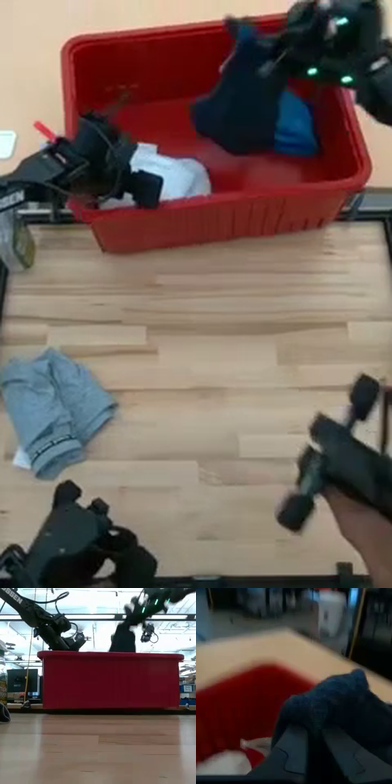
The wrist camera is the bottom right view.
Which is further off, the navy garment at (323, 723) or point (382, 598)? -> Farther: point (382, 598)
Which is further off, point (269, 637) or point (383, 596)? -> Farther: point (383, 596)
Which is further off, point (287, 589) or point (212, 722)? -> Farther: point (287, 589)
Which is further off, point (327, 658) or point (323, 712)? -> Farther: point (327, 658)
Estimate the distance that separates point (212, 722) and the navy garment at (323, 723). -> I get 41.6 cm.
